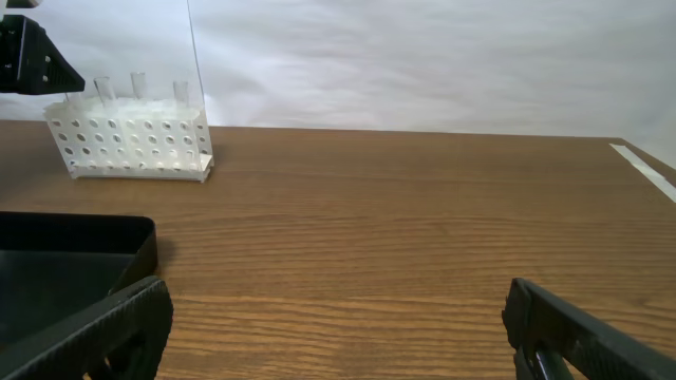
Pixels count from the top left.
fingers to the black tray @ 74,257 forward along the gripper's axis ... 15.6 cm
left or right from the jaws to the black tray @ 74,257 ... Left
